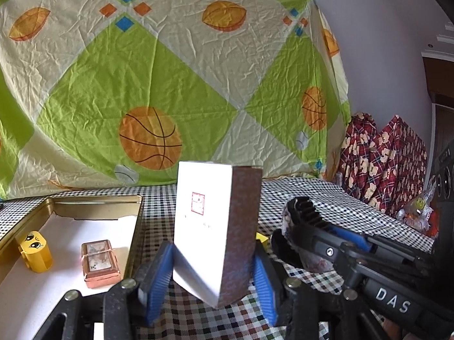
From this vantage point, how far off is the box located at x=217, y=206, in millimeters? 88 mm
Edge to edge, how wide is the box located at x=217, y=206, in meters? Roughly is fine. 0.04 m
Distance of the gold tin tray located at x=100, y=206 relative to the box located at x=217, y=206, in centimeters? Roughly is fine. 29 cm
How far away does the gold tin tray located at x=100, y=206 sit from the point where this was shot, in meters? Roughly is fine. 0.31 m
